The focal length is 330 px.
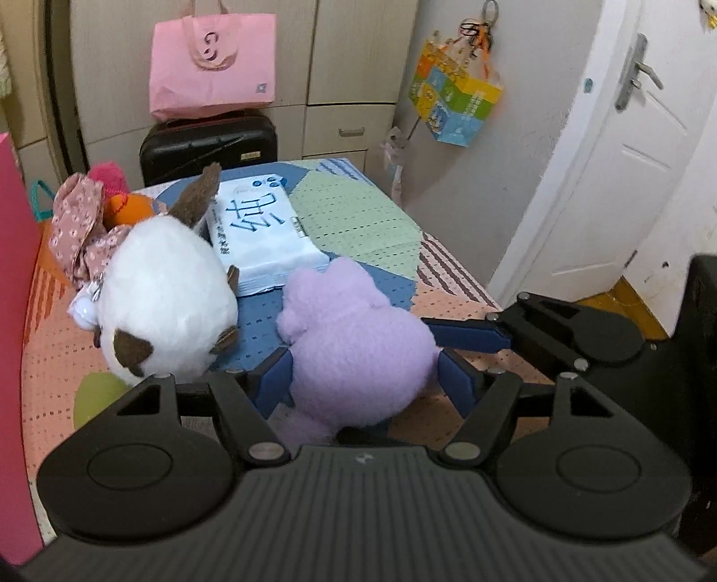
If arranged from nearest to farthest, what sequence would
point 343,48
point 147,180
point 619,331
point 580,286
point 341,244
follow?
point 619,331, point 341,244, point 147,180, point 343,48, point 580,286

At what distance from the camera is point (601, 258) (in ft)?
3.457

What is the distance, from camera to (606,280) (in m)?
1.226

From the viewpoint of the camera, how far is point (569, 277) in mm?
1048

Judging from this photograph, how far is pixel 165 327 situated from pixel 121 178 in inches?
7.24

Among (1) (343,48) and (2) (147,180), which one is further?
(1) (343,48)

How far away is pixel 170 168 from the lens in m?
0.663

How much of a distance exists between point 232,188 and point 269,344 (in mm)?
139

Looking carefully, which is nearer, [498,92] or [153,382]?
[153,382]

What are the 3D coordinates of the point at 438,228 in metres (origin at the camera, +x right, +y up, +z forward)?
(0.250, 0.154, 1.058)

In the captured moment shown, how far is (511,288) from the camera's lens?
0.952 metres

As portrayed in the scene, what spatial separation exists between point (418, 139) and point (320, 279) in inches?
39.93

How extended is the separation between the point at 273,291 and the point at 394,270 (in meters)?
0.087

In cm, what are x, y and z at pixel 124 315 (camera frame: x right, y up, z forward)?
(-9.5, -1.6, 10.9)

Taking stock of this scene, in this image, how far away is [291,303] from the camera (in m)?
0.170

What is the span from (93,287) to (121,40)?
85.8 cm

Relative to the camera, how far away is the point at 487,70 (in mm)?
676

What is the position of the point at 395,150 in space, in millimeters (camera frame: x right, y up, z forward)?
(118, 446, 1130)

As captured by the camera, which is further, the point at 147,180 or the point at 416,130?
the point at 416,130

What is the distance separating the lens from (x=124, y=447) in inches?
1.92

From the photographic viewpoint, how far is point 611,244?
1002mm

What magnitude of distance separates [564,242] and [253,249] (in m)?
0.959

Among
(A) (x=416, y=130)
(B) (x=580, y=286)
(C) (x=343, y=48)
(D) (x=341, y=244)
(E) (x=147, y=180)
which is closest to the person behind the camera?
(D) (x=341, y=244)
